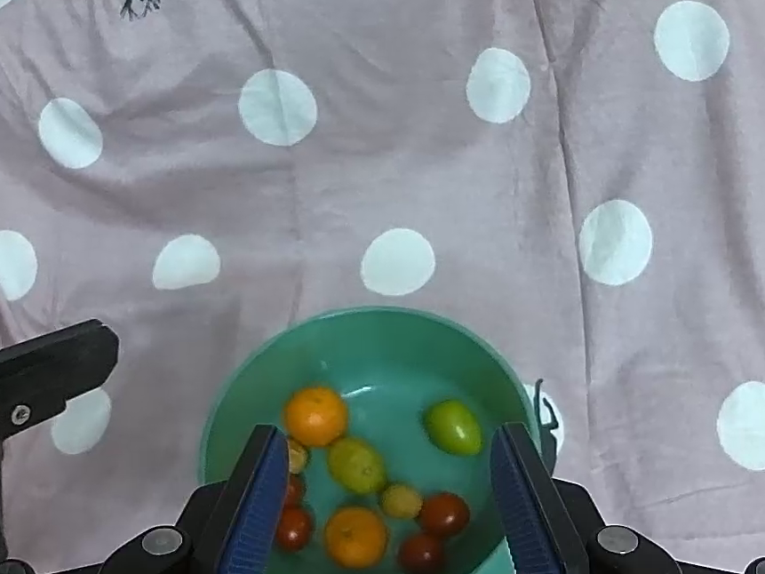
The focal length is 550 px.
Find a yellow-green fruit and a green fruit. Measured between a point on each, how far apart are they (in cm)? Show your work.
Yellow-green fruit: at (357, 465), depth ≈ 34.9 cm
Green fruit: at (452, 426), depth ≈ 36.4 cm
Offset across the image ≈ 6.8 cm
Depth offset = 36.4 - 34.9 = 1.5 cm
Straight-line distance = sqrt(offset across the image^2 + depth offset^2) = sqrt(6.8^2 + 1.5^2) = 7.0 cm
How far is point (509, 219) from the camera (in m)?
0.483
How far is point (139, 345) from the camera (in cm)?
46.7
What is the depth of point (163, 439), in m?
0.404
